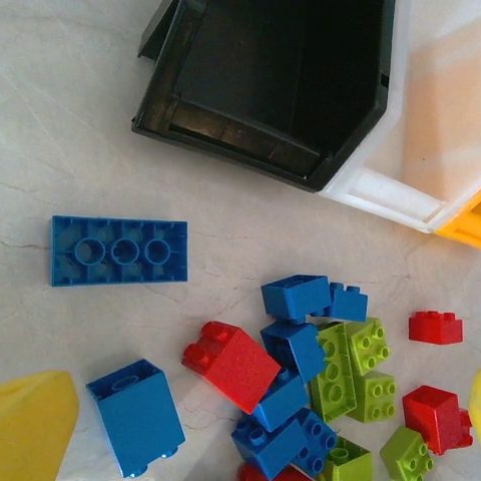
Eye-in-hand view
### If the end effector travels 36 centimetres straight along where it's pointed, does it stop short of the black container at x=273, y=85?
no

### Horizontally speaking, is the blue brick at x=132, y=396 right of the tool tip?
no

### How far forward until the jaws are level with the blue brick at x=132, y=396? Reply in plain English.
In the pointing direction, the distance still to close between the jaws and the blue brick at x=132, y=396 is 63 millimetres.

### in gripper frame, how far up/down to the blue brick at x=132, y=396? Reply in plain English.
The up/down move of the end effector in its own frame that lines it up with the blue brick at x=132, y=396 is 71 millimetres down.

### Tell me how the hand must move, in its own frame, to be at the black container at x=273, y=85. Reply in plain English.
The fingertips will meet the black container at x=273, y=85 after a gripper-frame move of 3 millimetres to the right, 51 millimetres up and 221 millimetres forward.

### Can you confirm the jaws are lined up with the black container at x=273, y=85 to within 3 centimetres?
no

